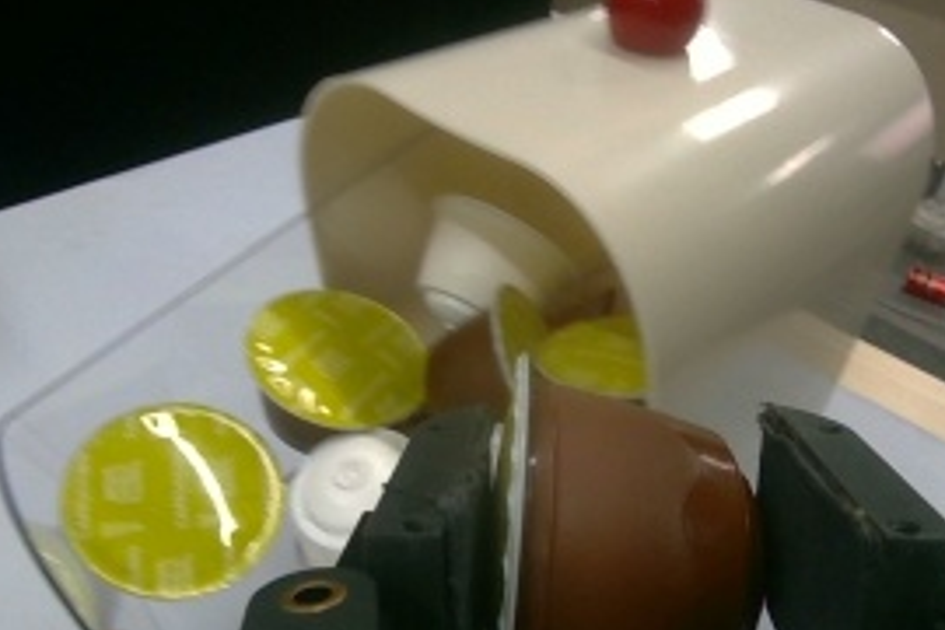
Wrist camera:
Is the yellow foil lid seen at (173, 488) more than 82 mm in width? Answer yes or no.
No
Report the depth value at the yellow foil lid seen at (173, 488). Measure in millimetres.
~185 mm
